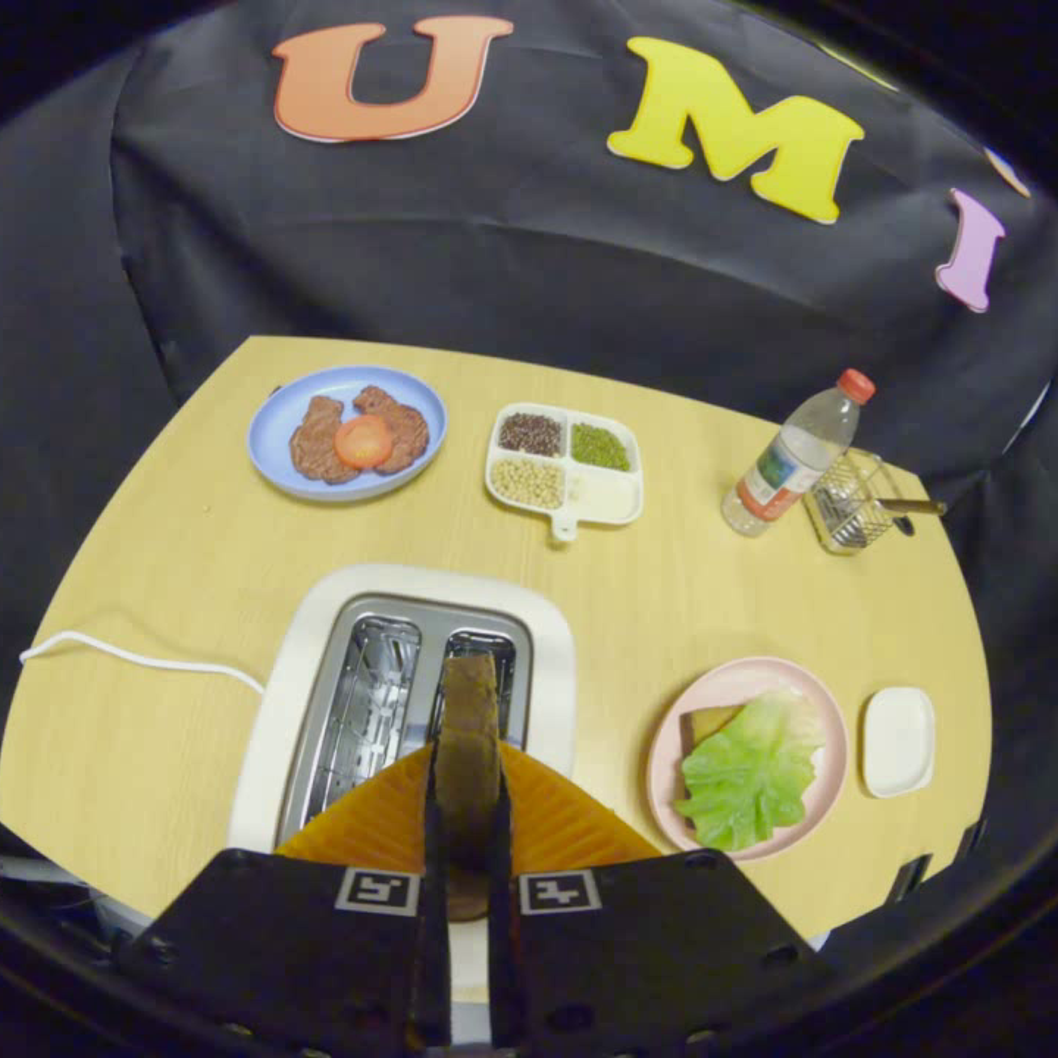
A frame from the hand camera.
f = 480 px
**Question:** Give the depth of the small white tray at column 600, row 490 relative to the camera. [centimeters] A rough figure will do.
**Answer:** 45 centimeters

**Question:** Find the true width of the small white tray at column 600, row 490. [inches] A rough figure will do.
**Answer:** 6 inches

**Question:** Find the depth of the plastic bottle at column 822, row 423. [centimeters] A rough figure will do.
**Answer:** 33 centimeters

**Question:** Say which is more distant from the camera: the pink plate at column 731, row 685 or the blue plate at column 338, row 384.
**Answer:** the blue plate

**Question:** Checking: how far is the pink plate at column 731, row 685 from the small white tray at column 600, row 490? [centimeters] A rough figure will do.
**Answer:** 24 centimeters

